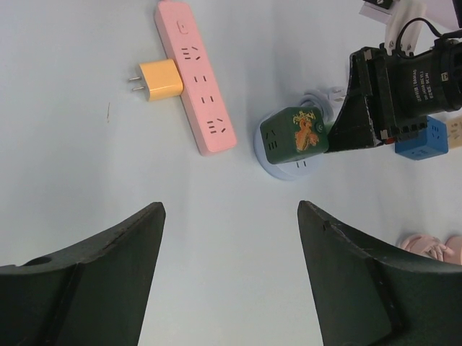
> In a coordinate system for this image where y increases upward, would the pink power strip get a lower y value than the dark green cube seen at (294, 133)?
(A) yes (B) no
(B)
> If the pink power strip were moved to the other side of the dark green cube seen at (294, 133), which way would it travel in the picture, left or right?
(A) left (B) right
(B)
> Were this image turned on its side counterclockwise, would the yellow plug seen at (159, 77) be shown below or above the dark green cube seen at (294, 133)?
(A) below (B) above
(A)
> Which side edge, right or left, would the yellow plug leave the frame through if it took the longest horizontal path out?
(A) left (B) right
(B)
